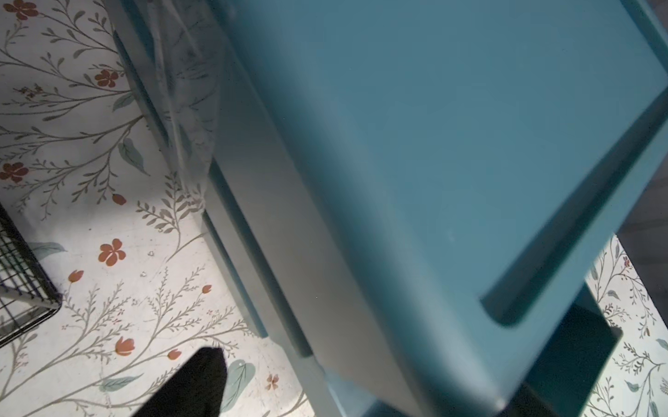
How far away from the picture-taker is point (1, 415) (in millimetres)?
188

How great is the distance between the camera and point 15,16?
0.757 ft

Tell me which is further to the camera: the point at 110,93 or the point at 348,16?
the point at 110,93

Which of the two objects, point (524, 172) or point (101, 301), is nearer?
point (524, 172)

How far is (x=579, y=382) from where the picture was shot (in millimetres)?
193

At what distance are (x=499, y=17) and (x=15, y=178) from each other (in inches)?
11.56

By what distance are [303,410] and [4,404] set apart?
180 mm

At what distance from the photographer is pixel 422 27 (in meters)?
0.073

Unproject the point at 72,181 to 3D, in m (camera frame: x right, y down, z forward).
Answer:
(-0.186, -0.019, 0.223)

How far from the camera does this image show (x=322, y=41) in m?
0.059

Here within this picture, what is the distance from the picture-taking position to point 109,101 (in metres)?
0.243

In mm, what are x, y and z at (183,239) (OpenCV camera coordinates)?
(-115, 21, 242)

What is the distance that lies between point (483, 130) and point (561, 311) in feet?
0.134

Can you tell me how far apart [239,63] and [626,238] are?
691mm

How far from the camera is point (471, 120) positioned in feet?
0.241

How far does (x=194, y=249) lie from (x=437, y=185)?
223 mm

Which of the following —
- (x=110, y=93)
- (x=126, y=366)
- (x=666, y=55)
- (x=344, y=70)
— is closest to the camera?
(x=344, y=70)

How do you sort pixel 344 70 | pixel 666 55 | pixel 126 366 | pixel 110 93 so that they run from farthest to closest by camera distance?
pixel 110 93 → pixel 126 366 → pixel 666 55 → pixel 344 70

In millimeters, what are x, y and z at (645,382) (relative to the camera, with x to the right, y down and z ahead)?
(398, 207, 404)

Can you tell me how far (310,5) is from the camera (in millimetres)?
60

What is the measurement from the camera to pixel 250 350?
24.3cm

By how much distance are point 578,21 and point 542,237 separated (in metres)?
0.090

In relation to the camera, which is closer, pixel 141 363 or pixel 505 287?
pixel 505 287
